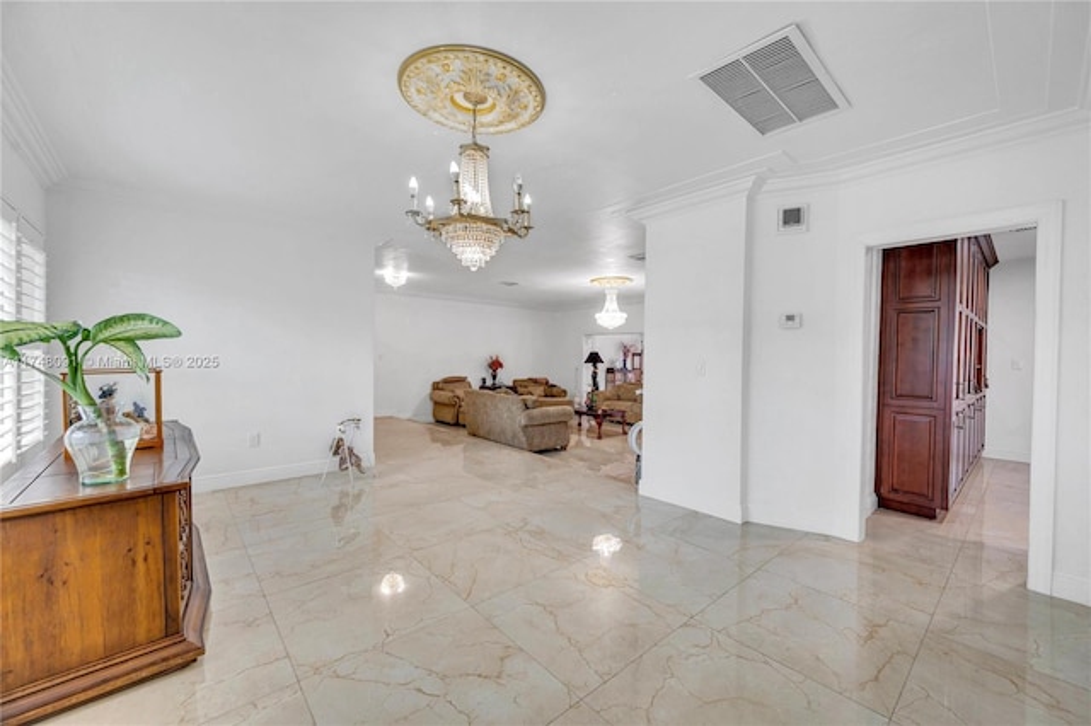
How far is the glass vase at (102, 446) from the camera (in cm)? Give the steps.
Opposite edges: (89, 406), (89, 486)
Real size ≈ 30.9 cm
Size in pixels = 486 - 406 = 80 px
Focal length ≈ 460 px
Depth = focal length × real size / size in pixels = 460 × 30.9 / 80 = 177.7 cm
